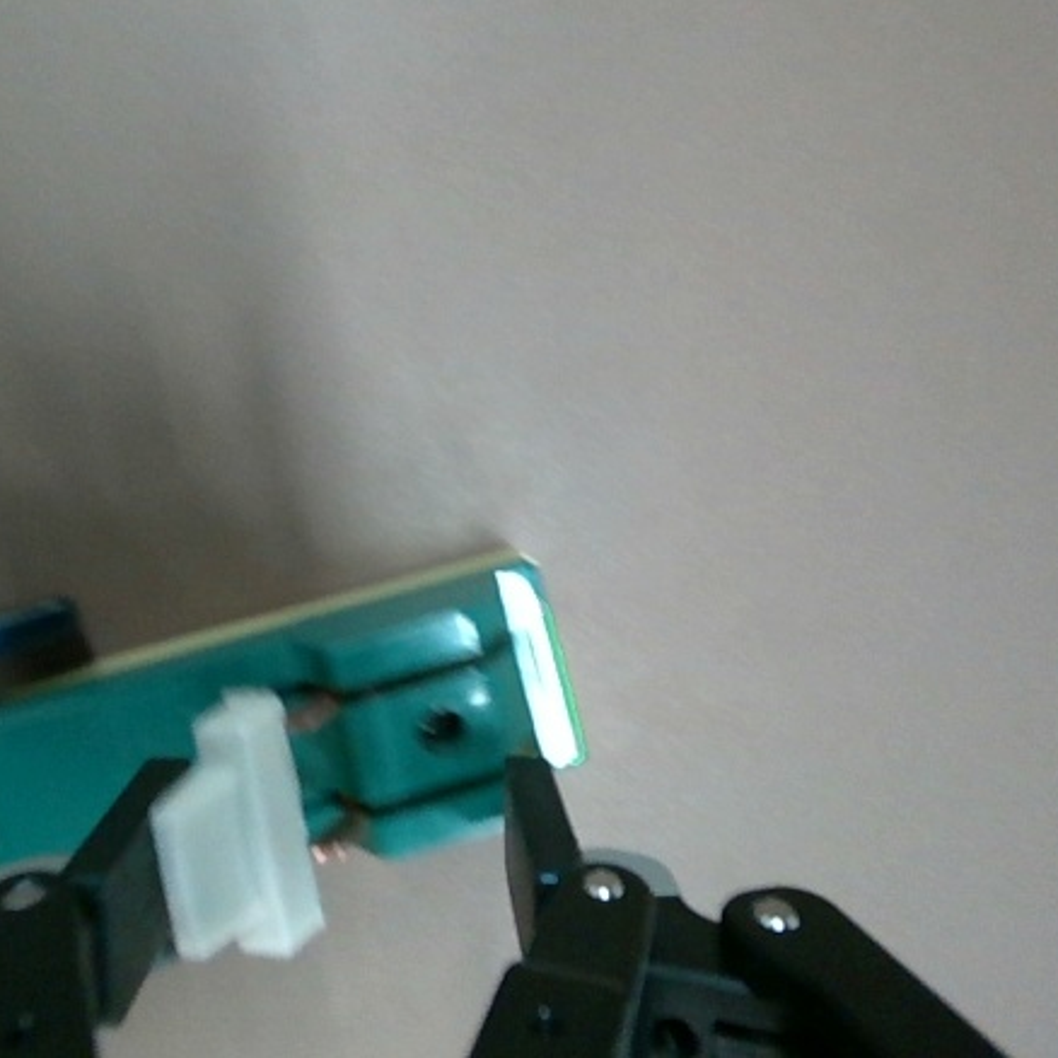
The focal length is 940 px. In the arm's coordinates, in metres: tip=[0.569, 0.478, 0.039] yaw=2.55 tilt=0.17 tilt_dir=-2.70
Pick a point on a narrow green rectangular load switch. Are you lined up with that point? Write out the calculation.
Narrow green rectangular load switch: pixel (416, 682)
Going straight down, the gripper lands at: (342, 808)
Offset right in the image ≈ 0.014 m
Offset up in the image ≈ 0.024 m
Image right, in the arm's axes = (cos(yaw), sin(yaw)) = (cos(2.55), sin(2.55)) = (-0.830, 0.558)
Image up, in the arm's axes = (-sin(yaw), cos(yaw)) = (-0.558, -0.830)
Move = offset right × image right + offset up × image up = 0.014 × (-0.830, 0.558) + 0.024 × (-0.558, -0.830) = (-0.025, -0.012) m
New position = tip + move = (0.569, 0.478) + (-0.025, -0.012) = (0.544, 0.466) m
Length of the move = √((-0.025)² + (-0.012)²) = 0.028 m
Lined up (within 0.02 m)? 0.028 ≥ 0.02, so no
